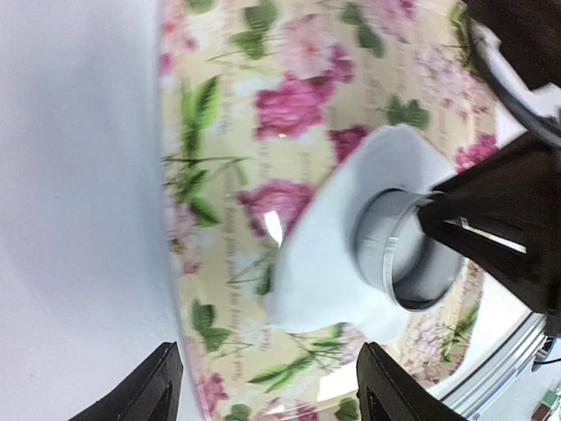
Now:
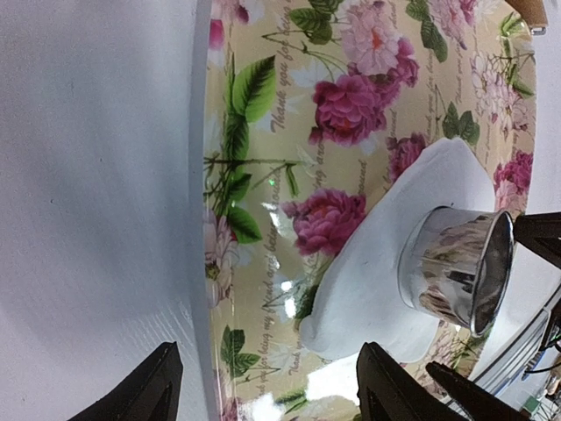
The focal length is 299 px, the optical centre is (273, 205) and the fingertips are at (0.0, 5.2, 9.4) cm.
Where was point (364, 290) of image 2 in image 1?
[319, 267]
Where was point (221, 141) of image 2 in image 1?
[178, 145]
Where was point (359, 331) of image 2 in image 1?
[321, 307]
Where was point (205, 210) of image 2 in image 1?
[166, 197]
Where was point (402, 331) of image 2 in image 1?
[369, 309]
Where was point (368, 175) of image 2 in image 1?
[311, 164]
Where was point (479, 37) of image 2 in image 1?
[423, 30]
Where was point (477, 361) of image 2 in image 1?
[468, 347]
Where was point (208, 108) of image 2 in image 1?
[163, 120]
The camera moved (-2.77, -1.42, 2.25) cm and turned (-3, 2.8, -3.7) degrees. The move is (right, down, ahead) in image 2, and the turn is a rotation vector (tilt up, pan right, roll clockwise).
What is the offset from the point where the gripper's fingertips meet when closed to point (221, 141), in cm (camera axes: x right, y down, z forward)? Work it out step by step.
In image 1: (178, 145)
Lens distortion: small
Without the rotation = (178, 145) rotated by (3, -2.8, 3.7) degrees = (165, 121)
Disparity in x = 165 − 221 = -56 px
Pixels from centre = 165 − 273 = -108 px
Depth = (focal length × move right − pixels from centre × move ahead) / disparity = (299 × (-2.77) − (-108) × 2.25) / (-56) = (-828.23 − (-243)) / (-56) = -585.23 / (-56) = 10.5 cm
Right of the camera = (x − centre x) × depth / focal length = (221 − 273) × 10.5 / 299 = -1.8 cm
Down from the camera = (y − centre y) × depth / focal length = (141 − 205) × 10.5 / 299 = -2.2 cm
Offset = (right, down, depth) − fingertips = (-1.8, -2.2, 10.5) − (0.0, 5.2, 9.4) = (-1.8, -7.4, 1.1) cm
Between the fingers? no
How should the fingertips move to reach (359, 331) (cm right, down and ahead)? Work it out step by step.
In image 1: (321, 307)
Lens distortion: too large to triangulate
Estimated depth ≈ 13.1 cm
Right of the camera ≈ 4.2 cm
Down from the camera ≈ 6.1 cm
Offset = (right, down, depth) − fingertips = (4.2, 6.1, 13.1) − (0.0, 5.2, 9.4) = (4.2, 0.9, 3.7) cm
Between the fingers? no
